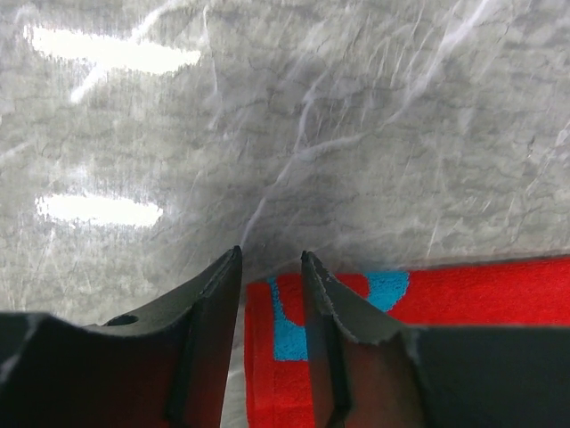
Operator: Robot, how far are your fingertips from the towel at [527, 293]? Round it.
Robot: 14 centimetres
